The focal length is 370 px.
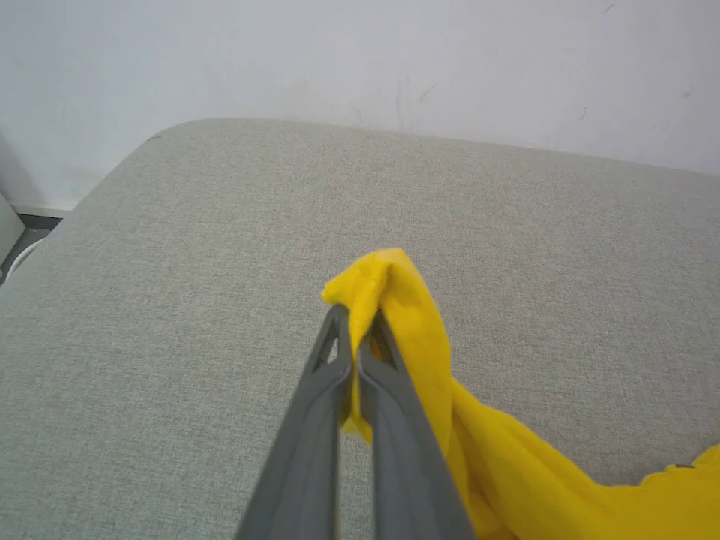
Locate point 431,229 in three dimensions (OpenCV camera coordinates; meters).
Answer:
(0.055, -0.031, 0.283)

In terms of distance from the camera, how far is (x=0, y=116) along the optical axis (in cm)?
60.3

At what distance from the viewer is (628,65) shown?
468 millimetres

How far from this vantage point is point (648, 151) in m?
0.549

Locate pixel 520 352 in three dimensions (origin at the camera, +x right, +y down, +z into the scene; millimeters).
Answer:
(93, 48, 211)

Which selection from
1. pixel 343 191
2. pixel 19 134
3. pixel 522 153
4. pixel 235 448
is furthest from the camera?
pixel 19 134

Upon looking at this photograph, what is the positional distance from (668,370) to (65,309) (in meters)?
0.371

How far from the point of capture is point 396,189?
0.323 metres

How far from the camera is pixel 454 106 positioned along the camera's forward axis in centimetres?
55.0

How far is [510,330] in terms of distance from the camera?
22.0cm

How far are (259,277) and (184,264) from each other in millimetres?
57

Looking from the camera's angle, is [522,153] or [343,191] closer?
[343,191]

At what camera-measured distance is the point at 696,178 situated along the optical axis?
14.25 inches

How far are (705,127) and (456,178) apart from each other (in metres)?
0.471

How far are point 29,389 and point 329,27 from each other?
0.517 m

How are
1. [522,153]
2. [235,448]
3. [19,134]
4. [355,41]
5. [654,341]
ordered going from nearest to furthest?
[235,448], [654,341], [522,153], [355,41], [19,134]

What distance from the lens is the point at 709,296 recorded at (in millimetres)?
240

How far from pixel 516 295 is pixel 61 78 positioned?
2.415 ft

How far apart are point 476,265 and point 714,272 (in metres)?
0.180

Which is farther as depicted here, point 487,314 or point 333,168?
point 333,168

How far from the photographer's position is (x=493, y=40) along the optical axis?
0.474 meters

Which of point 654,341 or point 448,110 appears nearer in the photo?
point 654,341

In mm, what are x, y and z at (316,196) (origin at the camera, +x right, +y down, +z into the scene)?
(-38, -63, 313)
